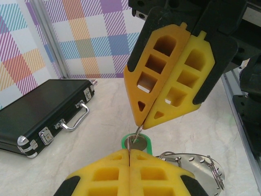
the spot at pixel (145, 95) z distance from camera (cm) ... 9.6
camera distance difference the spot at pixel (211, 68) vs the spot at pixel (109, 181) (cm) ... 2.8
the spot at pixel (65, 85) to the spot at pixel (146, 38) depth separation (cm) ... 46.4
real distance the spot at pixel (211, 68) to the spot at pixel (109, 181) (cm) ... 7.8
